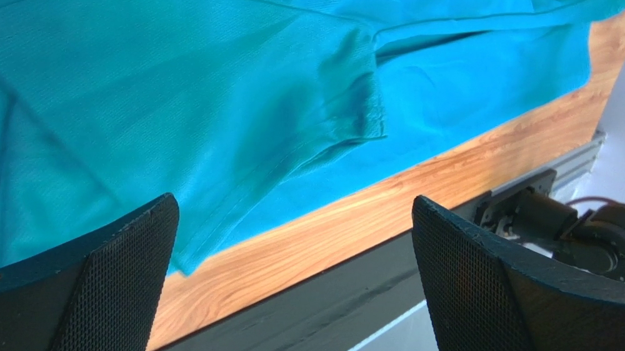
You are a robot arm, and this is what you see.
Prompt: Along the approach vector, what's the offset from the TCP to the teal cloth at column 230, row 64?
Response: 84 mm

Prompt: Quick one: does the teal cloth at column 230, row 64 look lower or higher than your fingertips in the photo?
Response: higher

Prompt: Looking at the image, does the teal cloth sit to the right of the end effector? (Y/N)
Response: N

